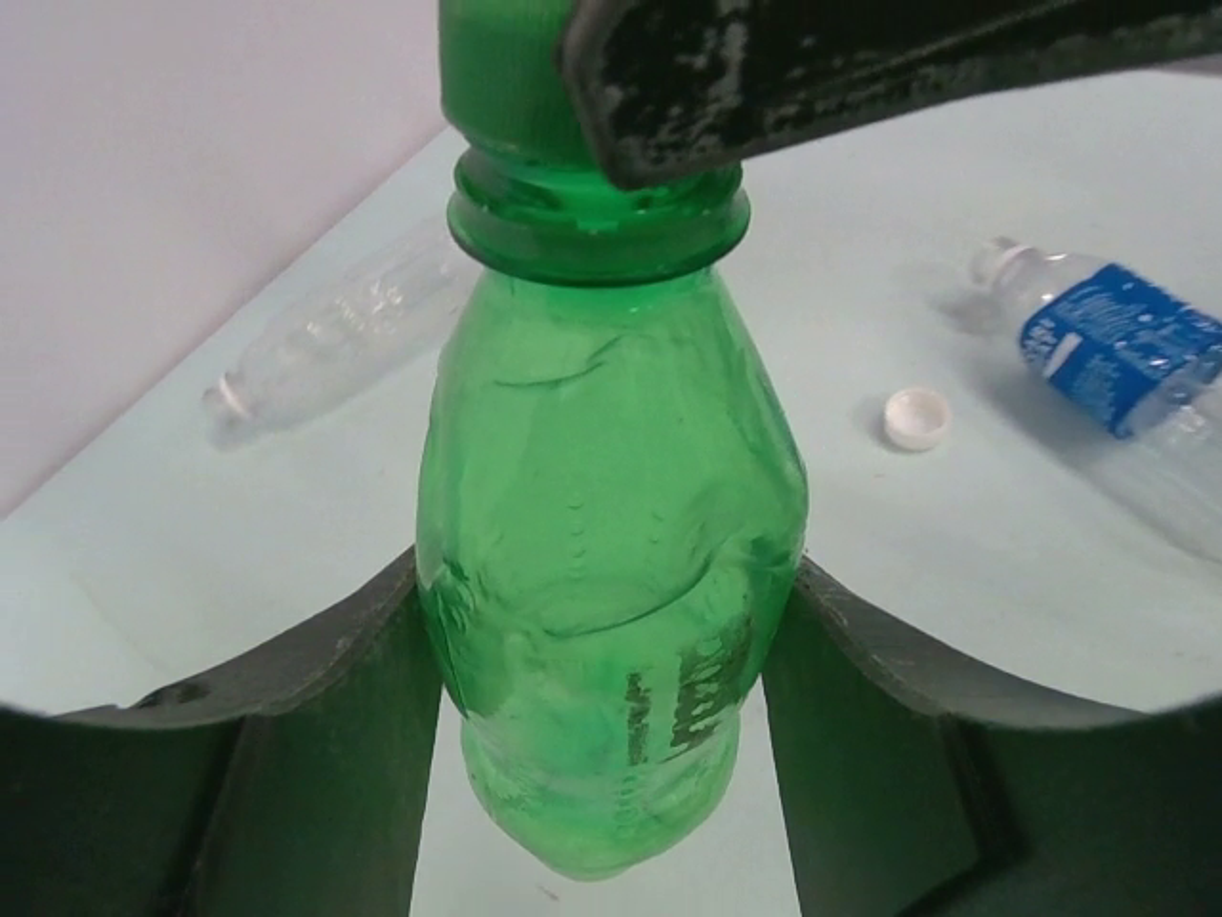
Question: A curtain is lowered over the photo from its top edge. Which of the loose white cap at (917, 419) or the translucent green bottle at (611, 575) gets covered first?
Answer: the loose white cap

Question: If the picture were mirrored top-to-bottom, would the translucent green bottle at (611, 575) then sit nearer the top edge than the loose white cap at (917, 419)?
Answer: yes

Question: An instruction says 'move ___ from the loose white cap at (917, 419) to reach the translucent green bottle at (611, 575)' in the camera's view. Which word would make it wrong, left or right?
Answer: right

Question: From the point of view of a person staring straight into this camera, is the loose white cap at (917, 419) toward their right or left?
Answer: left

